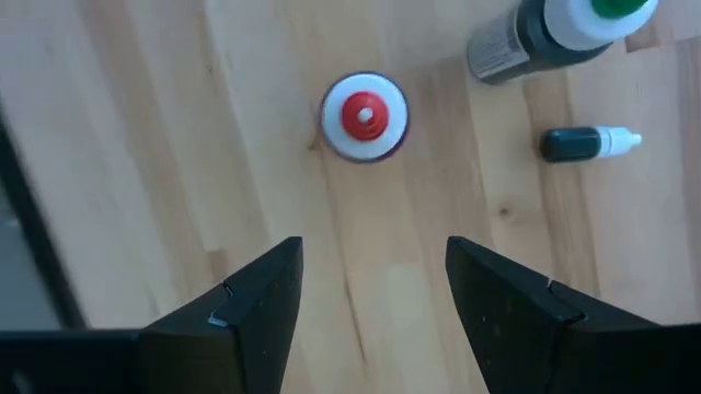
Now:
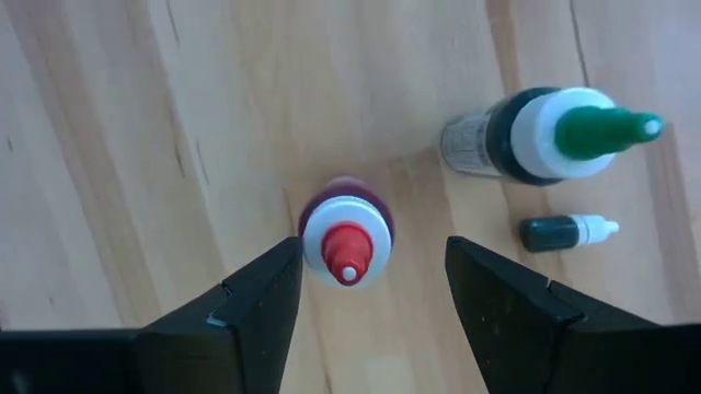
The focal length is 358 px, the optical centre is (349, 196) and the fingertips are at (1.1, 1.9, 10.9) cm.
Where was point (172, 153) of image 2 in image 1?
[203, 64]
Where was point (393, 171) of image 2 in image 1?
[418, 80]
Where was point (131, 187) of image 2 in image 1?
[164, 96]
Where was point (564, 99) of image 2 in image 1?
out of view
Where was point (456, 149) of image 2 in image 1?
[483, 48]
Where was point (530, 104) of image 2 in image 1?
out of view
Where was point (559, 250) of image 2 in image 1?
[578, 161]
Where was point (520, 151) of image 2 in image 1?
[550, 19]
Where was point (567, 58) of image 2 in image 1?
out of view
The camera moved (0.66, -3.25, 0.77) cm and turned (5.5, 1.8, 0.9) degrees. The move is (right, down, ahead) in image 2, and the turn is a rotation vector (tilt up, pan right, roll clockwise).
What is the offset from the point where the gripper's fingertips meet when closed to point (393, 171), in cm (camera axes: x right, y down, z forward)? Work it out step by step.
Same point in image 1: (418, 80)
Lens distortion: small
With the camera's turn undone = (418, 80) rotated by (-5.5, -1.8, -0.9) degrees = (403, 117)
Parallax in y = 117 - 171 = -54 px
Pixels from centre = 117 - 196 = -79 px
Depth = (focal length · move down - pixels from centre · move ahead) / parallax = (358 · (-3.25) - (-79) · 0.77) / (-54) = (-1163.5 - (-60.83)) / (-54) = -1102.67 / (-54) = 20.4 cm
Right of the camera = (x - centre x) · depth / focal length = (393 - 349) · 20.4 / 358 = 2.5 cm
Down from the camera = (y - centre y) · depth / focal length = (171 - 196) · 20.4 / 358 = -1.4 cm
From the fingertips = (right, down, depth) - fingertips = (2.5, -1.4, 20.4) - (1.1, 1.9, 10.9) = (1.4, -3.3, 9.5) cm
Between the fingers? no
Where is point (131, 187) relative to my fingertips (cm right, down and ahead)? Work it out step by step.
Same point in image 1: (164, 96)
Lens distortion: small
With the camera's turn undone = (164, 96) rotated by (-5.5, -1.8, -0.9) degrees = (152, 134)
Parallax in y = 134 - 187 = -53 px
Pixels from centre = 134 - 196 = -62 px
Depth = (focal length · move down - pixels from centre · move ahead) / parallax = (358 · (-3.25) - (-62) · 0.77) / (-53) = (-1163.5 - (-47.74)) / (-53) = -1115.76 / (-53) = 21.1 cm
Right of the camera ≈ -13.0 cm
Down from the camera ≈ -0.5 cm
From the fingertips = (right, down, depth) - fingertips = (-13.0, -0.5, 21.1) - (1.1, 1.9, 10.9) = (-14.1, -2.4, 10.2) cm
Between the fingers? no
